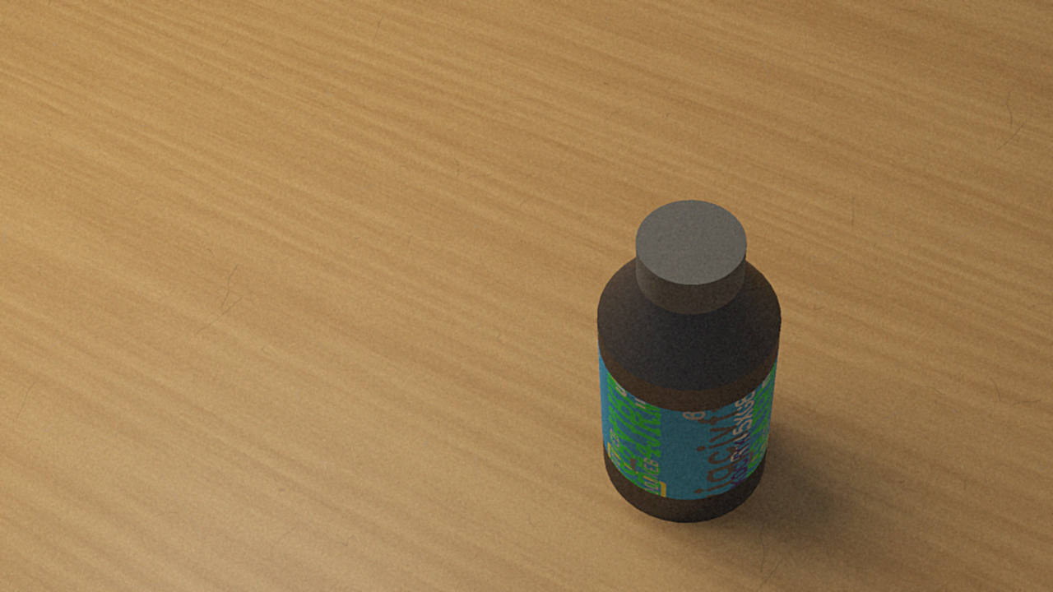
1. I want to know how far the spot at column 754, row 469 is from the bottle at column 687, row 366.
That's roughly 7.0 centimetres.
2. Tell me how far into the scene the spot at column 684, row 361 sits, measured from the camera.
Roughly 40.4 centimetres from the viewpoint.
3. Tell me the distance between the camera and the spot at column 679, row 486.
44.7 centimetres from the camera.
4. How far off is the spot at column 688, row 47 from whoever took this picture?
60.0 centimetres.
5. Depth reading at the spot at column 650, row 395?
I'd estimate 41.3 centimetres.
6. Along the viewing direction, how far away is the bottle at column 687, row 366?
Around 40.4 centimetres.
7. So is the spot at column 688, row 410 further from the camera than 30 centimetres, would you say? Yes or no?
Yes.
